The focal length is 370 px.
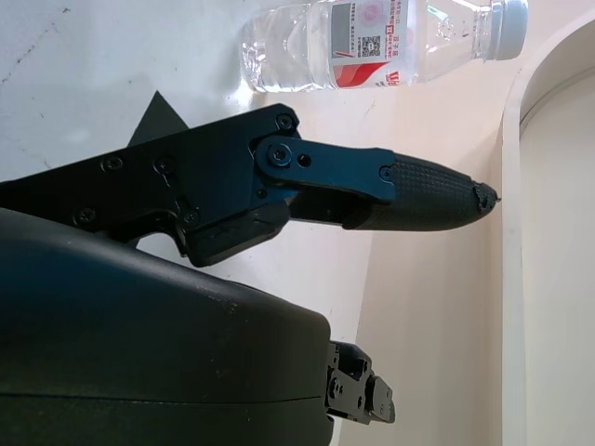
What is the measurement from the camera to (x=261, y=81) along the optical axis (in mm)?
250

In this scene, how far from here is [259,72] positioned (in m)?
0.248

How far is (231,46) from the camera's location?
23.0 cm
